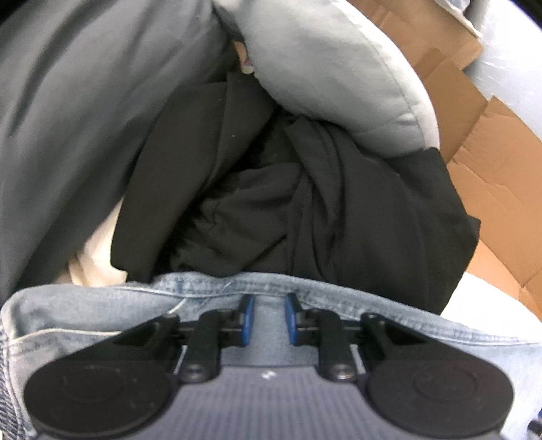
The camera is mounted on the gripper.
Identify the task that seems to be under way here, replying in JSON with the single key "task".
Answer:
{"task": "handling or sorting clothes and other fabric items"}
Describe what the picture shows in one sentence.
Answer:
A two-fingered gripper is over a light blue garment, with a crumpled black cloth, grey padded fabric and brown cardboard beyond it.
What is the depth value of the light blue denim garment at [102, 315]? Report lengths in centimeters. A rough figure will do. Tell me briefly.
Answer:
The depth is 12cm.
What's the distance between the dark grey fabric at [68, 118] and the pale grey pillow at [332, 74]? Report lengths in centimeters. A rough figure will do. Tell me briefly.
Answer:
About 15cm.
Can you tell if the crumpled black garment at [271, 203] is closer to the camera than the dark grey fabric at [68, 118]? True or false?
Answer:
False.
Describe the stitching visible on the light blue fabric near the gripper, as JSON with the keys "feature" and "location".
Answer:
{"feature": "lines of seam stitching", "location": "running along the edge of the fabric"}
